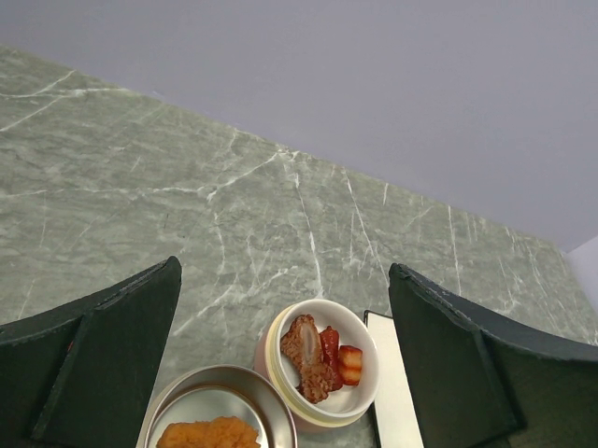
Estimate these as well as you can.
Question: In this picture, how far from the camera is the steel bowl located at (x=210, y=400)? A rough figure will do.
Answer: 0.30 meters

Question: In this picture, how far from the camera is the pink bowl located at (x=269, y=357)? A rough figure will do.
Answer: 0.32 meters

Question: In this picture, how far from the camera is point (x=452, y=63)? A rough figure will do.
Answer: 0.51 meters

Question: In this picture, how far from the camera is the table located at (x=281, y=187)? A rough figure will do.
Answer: 0.53 meters

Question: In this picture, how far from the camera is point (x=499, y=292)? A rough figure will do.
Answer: 0.61 meters

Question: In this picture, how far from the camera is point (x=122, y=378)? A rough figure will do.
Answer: 0.10 meters

